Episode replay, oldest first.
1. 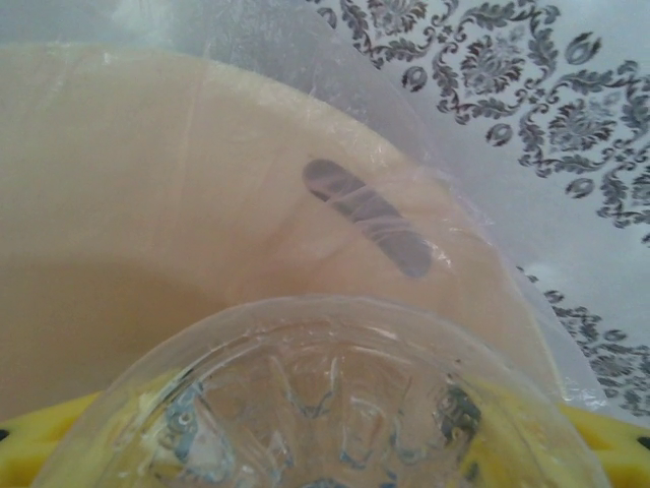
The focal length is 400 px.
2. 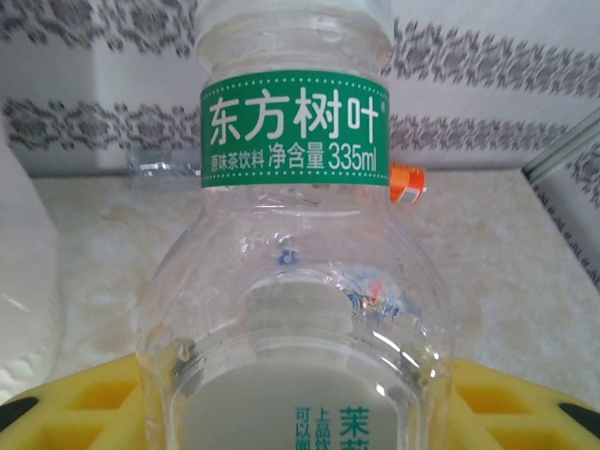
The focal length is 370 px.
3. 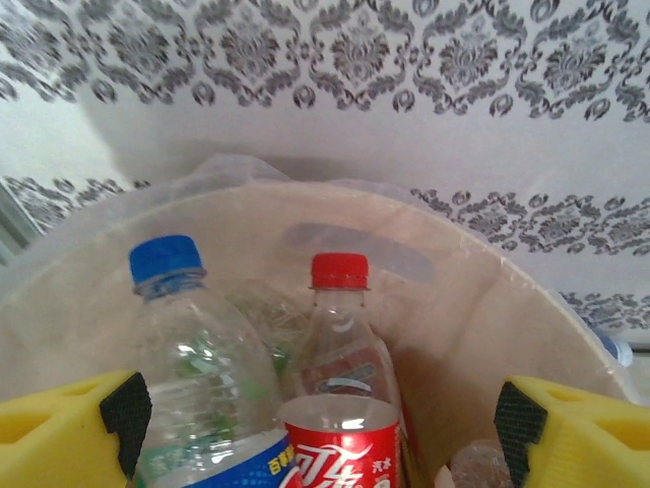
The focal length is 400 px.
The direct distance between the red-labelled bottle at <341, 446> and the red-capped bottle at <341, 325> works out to 0.07 meters.
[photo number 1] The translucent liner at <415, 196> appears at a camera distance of 0.20 meters.
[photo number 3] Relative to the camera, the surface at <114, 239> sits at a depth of 0.19 meters.
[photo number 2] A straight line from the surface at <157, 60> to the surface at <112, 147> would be 0.13 meters long.
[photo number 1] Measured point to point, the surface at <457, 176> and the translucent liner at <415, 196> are 0.08 meters apart.
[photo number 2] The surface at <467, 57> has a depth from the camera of 0.46 meters.
